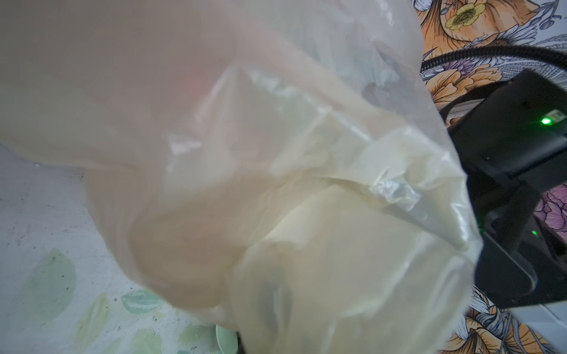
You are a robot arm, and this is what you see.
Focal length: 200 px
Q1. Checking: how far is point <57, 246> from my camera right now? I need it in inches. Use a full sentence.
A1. In this image, the depth of point <57, 246> is roughly 6.0 in.

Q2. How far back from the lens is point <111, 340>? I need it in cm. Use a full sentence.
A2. The distance from the camera to point <111, 340> is 17.1 cm.

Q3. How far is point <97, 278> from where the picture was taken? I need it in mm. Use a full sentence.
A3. In this image, the depth of point <97, 278> is roughly 167 mm.

